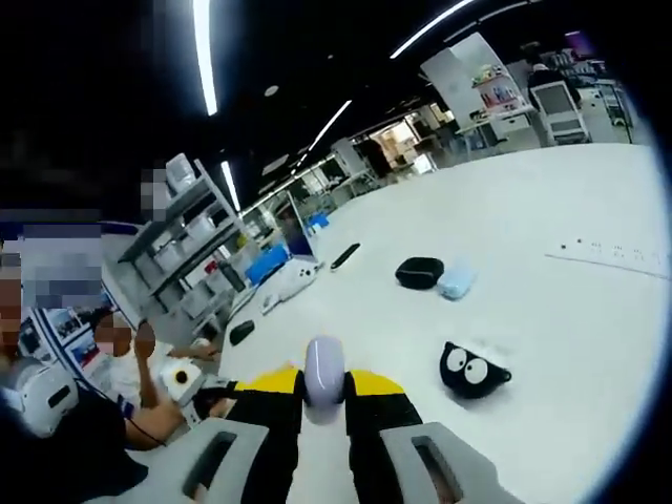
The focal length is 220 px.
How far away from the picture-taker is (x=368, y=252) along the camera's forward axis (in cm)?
59.1

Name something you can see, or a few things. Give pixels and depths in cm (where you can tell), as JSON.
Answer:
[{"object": "small lavender earbud case", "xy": [324, 370], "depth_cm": 10.3}, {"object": "metal shelf rack", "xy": [195, 263]}, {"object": "white bench", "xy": [546, 198]}, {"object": "black pouch", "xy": [419, 271], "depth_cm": 33.0}, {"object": "pale blue case", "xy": [458, 281], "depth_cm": 26.0}, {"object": "white table", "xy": [546, 315]}]

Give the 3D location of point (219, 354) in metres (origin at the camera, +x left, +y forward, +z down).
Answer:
(0.587, 1.034, 0.483)

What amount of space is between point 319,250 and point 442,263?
65.1 cm

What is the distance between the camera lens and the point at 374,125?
4.88 metres

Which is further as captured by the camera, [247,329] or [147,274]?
[147,274]

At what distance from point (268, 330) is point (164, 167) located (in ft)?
7.53

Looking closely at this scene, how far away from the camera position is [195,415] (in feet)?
0.81

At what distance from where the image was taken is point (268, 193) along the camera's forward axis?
5.83 metres

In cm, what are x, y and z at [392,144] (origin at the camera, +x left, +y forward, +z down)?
(-165.0, 494.8, -312.4)

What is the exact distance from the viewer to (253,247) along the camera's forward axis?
2180mm

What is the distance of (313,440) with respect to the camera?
20.3cm

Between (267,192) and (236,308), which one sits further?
(267,192)

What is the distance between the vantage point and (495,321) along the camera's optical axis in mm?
193

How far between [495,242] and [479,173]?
0.44 m

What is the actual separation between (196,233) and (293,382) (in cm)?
234.2

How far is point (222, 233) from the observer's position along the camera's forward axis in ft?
7.24

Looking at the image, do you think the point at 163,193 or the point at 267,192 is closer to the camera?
the point at 163,193
